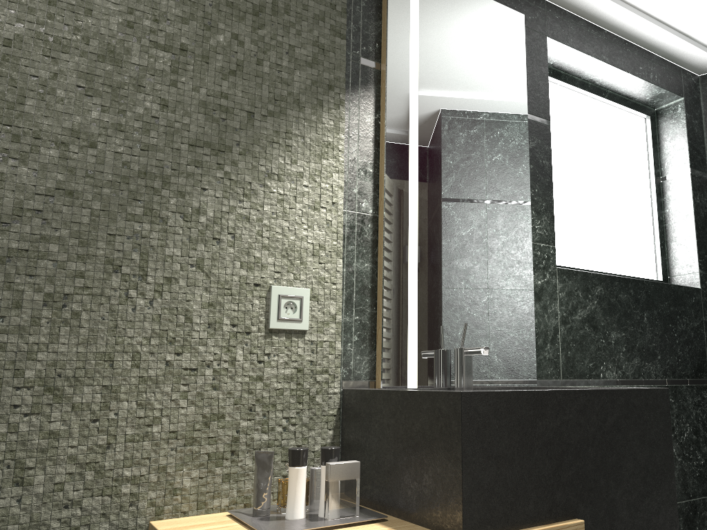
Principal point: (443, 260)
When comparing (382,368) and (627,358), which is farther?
(627,358)

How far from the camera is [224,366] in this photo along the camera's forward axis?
1.69 meters

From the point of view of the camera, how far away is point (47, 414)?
144cm

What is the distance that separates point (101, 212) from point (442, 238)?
1.06 metres

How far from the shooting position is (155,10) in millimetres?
1741

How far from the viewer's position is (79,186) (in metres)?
1.55

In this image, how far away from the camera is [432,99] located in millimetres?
2233

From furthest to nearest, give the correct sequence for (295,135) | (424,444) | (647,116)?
(647,116), (295,135), (424,444)

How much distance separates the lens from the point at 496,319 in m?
2.24

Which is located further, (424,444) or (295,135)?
(295,135)

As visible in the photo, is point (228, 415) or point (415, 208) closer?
point (228, 415)

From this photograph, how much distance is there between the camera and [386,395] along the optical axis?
65.6 inches

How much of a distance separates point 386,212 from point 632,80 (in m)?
1.80

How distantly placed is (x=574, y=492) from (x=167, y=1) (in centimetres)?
178

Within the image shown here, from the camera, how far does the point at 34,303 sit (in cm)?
146

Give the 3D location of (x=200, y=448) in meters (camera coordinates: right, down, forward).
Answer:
(-0.65, 0.51, 1.62)

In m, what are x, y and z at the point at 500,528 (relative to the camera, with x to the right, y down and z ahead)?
(0.13, 0.62, 1.40)

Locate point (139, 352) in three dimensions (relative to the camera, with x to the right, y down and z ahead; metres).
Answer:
(-0.79, 0.24, 1.57)

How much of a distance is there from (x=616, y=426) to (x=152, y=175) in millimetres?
1461

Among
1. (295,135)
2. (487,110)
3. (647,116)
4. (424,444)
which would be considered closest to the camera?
(424,444)

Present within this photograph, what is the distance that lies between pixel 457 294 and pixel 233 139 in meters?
0.90

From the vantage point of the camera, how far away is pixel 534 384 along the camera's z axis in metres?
2.30

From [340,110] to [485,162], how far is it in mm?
602
